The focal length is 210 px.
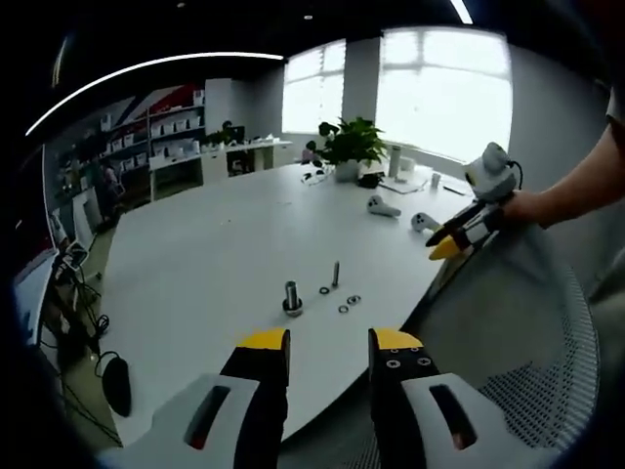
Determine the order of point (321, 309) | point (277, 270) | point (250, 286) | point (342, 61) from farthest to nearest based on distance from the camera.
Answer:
point (342, 61)
point (277, 270)
point (250, 286)
point (321, 309)

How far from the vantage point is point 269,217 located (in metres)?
0.681

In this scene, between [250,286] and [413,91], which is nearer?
[250,286]

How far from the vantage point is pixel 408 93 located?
206.7 cm

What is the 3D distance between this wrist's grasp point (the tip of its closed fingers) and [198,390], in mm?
89

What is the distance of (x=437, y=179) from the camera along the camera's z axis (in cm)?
119.5

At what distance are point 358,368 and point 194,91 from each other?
6.367m

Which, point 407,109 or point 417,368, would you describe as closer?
point 417,368

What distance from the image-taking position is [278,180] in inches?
42.40

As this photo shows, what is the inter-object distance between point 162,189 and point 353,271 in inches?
199.00

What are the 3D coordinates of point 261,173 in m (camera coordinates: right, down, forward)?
(-0.418, -0.408, 1.213)

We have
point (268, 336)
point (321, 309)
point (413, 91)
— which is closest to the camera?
point (268, 336)

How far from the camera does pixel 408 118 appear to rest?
2.238m

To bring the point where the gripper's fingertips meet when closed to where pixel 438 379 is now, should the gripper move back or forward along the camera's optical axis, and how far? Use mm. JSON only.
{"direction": "back", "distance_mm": 68}

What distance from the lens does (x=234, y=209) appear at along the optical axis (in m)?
0.732

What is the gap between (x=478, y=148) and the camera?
5.783 feet

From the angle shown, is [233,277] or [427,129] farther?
[427,129]

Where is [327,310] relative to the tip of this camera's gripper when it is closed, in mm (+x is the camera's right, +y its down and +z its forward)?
(2, 81, 240)

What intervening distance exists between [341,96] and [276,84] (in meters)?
2.136

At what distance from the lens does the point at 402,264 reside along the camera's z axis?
494 millimetres

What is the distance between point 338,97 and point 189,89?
4219 mm

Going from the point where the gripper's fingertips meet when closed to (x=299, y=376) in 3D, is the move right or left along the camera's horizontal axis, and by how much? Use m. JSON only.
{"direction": "left", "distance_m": 0.039}

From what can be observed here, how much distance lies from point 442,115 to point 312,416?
2811mm

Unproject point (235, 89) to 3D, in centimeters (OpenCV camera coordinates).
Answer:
(-253.2, -409.6, 420.1)

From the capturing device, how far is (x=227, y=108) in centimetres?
432.8

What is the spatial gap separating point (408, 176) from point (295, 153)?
3.046 meters

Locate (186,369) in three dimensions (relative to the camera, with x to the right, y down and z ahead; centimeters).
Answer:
(-22.4, 20.8, 22.0)
